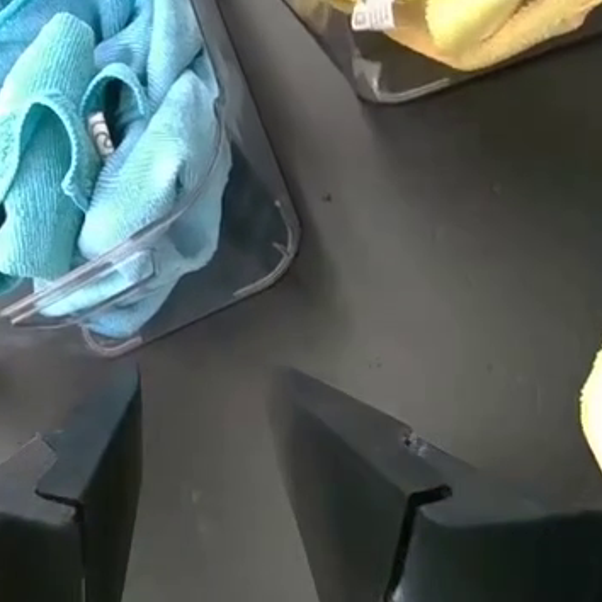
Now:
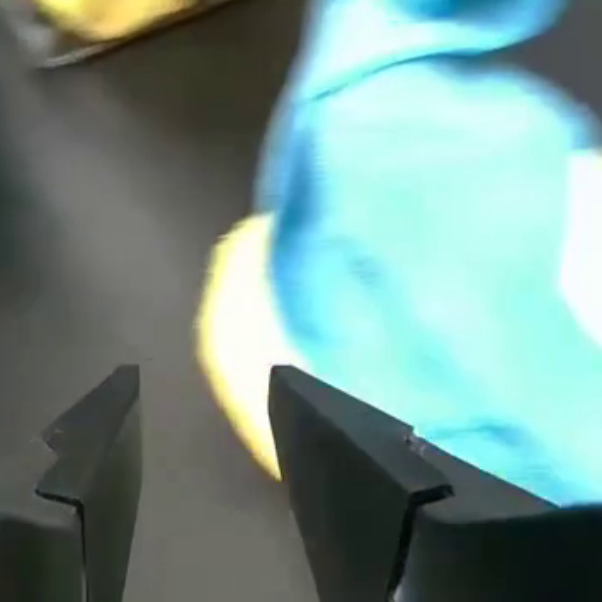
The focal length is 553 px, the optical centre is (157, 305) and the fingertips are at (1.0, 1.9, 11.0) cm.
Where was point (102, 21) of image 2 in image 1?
[461, 55]
